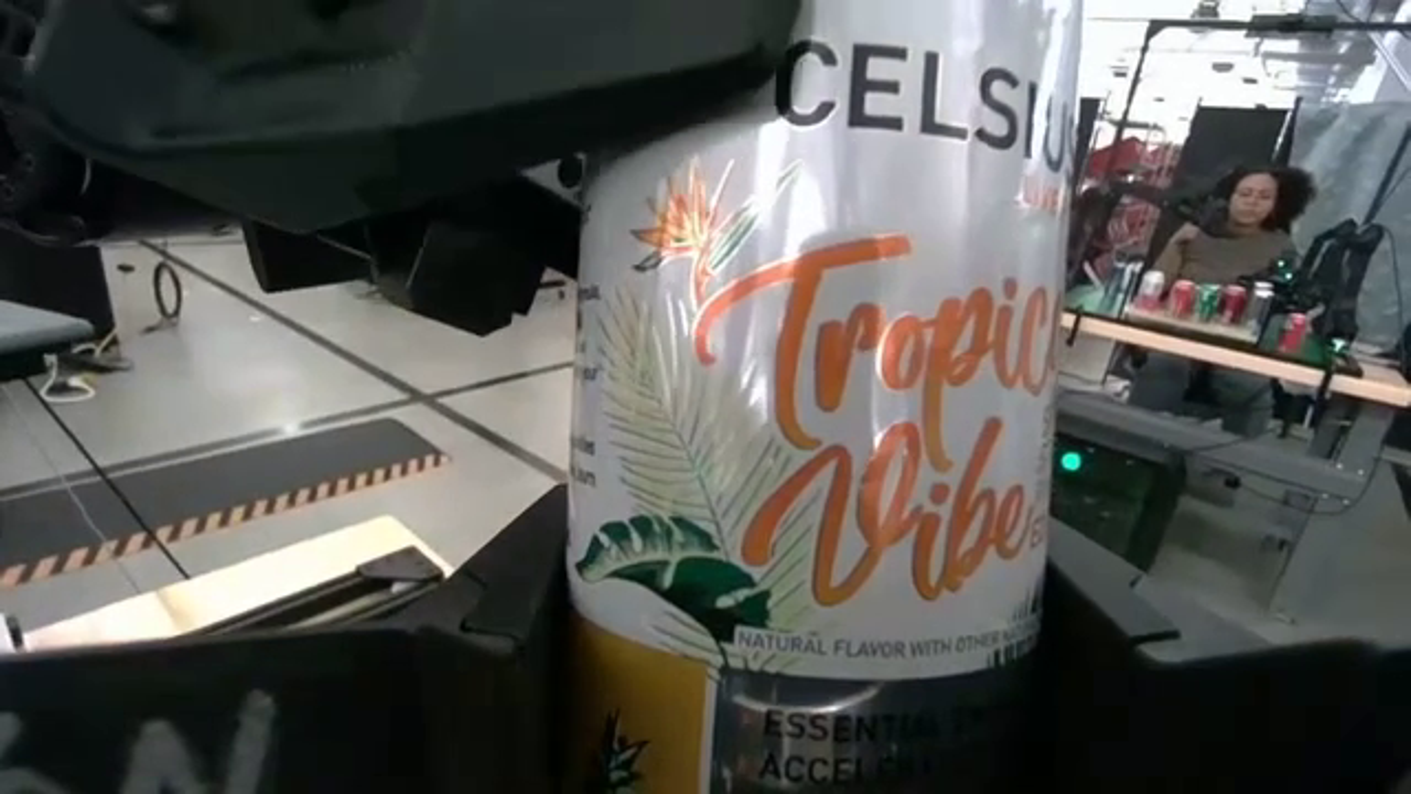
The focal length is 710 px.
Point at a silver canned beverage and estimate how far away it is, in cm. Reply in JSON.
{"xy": [821, 274], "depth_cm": 6.8}
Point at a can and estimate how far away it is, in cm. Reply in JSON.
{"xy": [1182, 290], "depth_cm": 232.5}
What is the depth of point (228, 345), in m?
3.414
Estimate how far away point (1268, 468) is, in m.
2.095
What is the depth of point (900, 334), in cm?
6.8
